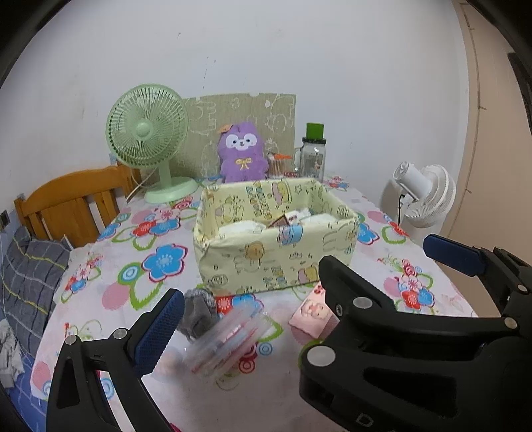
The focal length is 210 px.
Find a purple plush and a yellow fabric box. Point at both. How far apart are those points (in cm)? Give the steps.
Purple plush: pixel (243, 153), depth ~ 54.1 cm
Yellow fabric box: pixel (233, 263), depth ~ 21.8 cm
Difference in the image plane ~ 25.6 cm
Depth difference = 54.1 - 21.8 = 32.3 cm
Straight-line distance = sqrt(difference in the image plane**2 + depth difference**2) = sqrt(25.6**2 + 32.3**2) = 41.2 cm
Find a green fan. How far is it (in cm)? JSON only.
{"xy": [146, 133], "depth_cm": 36.2}
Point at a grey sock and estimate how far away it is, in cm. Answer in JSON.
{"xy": [198, 311], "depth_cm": 19.2}
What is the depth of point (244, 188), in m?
0.327
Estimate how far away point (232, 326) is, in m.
0.193
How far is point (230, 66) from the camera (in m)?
0.481
